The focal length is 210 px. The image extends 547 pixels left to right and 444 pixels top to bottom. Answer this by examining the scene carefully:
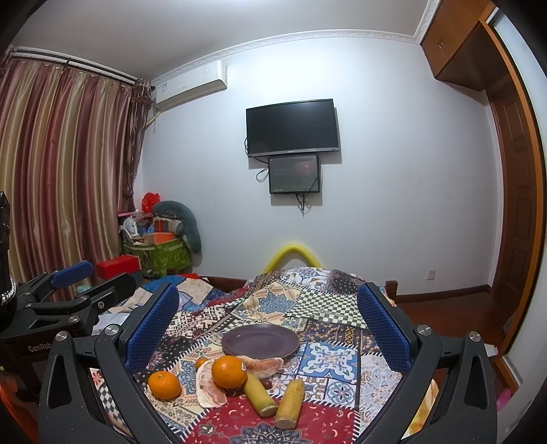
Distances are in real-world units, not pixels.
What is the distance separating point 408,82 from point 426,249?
146.6cm

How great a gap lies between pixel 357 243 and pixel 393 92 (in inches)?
52.59

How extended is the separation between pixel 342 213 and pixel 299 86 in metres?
1.138

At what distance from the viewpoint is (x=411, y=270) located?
1471 mm

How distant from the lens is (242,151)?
5.687 feet

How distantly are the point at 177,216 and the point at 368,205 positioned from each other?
1633 millimetres

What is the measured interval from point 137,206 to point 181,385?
7.313ft

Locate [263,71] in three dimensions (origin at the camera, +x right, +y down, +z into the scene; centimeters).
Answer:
(-3.2, -142.5, 155.7)

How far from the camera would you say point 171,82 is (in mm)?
1711

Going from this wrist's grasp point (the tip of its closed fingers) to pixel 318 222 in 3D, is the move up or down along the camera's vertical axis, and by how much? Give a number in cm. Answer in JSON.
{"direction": "up", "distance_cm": 7.3}

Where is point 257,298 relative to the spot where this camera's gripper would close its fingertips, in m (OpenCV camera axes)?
(-0.035, 0.221, 0.601)

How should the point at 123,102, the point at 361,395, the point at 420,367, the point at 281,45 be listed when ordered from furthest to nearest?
the point at 123,102, the point at 281,45, the point at 361,395, the point at 420,367

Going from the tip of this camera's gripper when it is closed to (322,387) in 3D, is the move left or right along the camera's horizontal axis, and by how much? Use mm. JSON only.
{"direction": "right", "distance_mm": 105}

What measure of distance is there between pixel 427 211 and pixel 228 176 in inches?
67.92

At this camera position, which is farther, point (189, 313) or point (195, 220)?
point (195, 220)

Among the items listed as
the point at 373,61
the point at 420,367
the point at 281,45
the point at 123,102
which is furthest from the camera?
the point at 123,102

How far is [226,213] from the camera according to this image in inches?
73.09

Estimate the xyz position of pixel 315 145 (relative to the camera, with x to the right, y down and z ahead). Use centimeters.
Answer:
(36.4, -61.5, 149.4)

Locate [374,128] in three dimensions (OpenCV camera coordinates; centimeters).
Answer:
(84.7, -77.6, 139.4)

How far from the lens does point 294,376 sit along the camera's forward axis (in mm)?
350

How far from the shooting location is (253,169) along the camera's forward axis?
1734mm

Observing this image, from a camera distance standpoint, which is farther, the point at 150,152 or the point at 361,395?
the point at 150,152

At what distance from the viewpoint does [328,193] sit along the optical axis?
158.8 centimetres

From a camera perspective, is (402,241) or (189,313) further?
(402,241)

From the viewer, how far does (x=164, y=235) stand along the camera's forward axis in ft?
5.597

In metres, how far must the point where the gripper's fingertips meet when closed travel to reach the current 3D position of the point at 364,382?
0.391

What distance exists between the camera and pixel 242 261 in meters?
1.881
